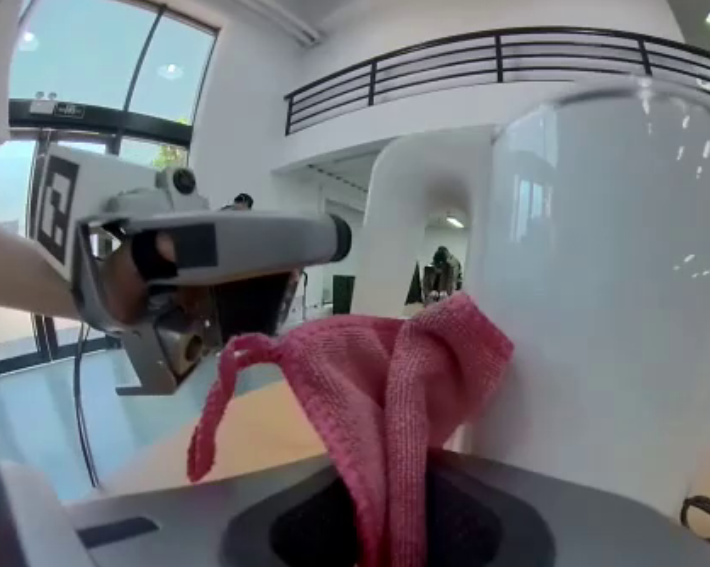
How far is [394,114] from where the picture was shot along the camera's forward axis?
2.579 m

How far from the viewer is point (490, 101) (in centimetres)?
198.2

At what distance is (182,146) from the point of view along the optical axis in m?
2.950

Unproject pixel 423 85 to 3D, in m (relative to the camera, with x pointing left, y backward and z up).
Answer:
(-0.689, -2.488, 2.243)

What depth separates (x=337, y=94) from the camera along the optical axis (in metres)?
3.156

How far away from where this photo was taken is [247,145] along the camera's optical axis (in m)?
3.341

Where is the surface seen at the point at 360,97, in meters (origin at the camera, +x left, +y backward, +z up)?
(-0.012, -2.950, 2.353)

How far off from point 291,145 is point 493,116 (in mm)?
2664

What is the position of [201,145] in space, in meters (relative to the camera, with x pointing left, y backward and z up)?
(1.930, -2.887, 1.736)

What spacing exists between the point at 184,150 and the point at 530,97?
392.4 centimetres

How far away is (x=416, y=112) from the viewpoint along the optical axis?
7.970 ft

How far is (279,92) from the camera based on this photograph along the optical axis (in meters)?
3.512

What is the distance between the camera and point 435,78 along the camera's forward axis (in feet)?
7.870

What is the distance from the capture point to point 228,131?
10.187 feet
